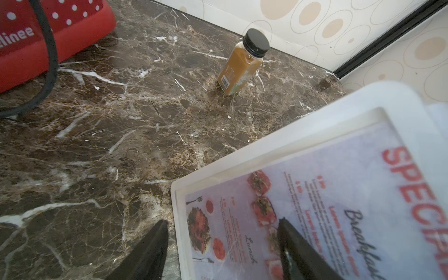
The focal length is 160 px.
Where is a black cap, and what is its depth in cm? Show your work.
Location: (255, 43)
Edge pixels: (244, 35), (267, 50)
Apparent span = √((267 − 244)² + (50 − 35)²) = 27 px
True span ≈ 4.1 cm
Distance from the camera = focal length × true span ÷ apparent span = 160 × 4.1 ÷ 27 = 24.3 cm
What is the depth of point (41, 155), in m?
0.167
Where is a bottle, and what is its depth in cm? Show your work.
Location: (245, 60)
Edge pixels: (231, 54), (256, 71)
Apparent span = √((256 − 231)² + (71 − 54)²) = 30 px
True span ≈ 5.1 cm
Distance from the camera = focal length × true span ÷ apparent span = 160 × 5.1 ÷ 30 = 27.2 cm
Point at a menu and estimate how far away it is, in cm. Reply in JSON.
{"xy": [349, 190], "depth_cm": 7.3}
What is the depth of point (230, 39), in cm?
39.6
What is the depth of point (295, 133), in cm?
9.4
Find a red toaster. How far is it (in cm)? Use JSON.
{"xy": [81, 20], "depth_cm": 19.9}
